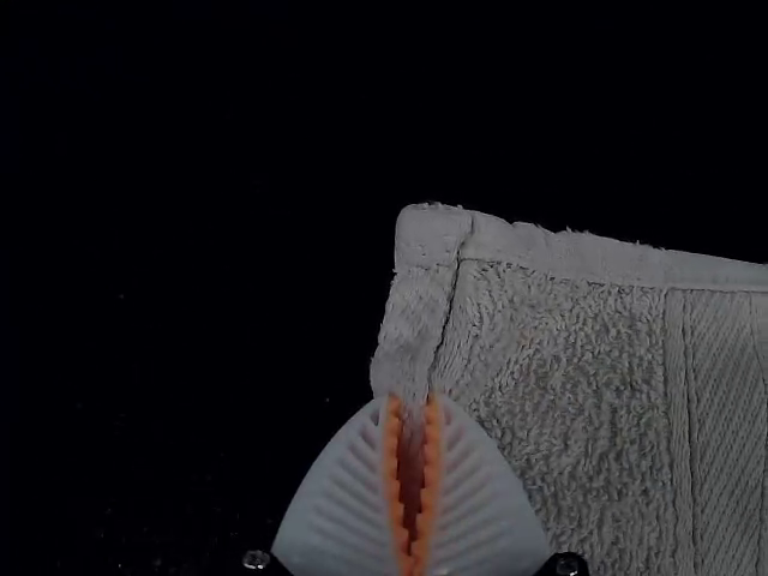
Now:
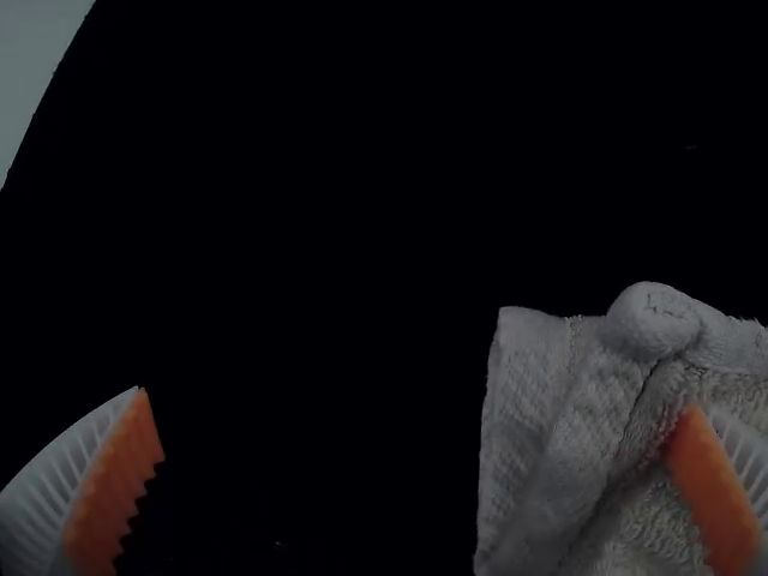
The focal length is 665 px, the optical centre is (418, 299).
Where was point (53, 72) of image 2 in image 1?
out of view
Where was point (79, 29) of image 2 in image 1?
out of view
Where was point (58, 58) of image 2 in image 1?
out of view
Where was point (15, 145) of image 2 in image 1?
out of view
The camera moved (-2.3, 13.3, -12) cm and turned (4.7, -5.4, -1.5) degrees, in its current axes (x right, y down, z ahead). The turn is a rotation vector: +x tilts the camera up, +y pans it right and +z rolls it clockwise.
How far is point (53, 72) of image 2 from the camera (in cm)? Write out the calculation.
In image 1: out of view, so can't triangulate
Depth ≈ 32.2 cm
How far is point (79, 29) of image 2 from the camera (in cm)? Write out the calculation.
In image 1: out of view, so can't triangulate
Depth ≈ 33.9 cm
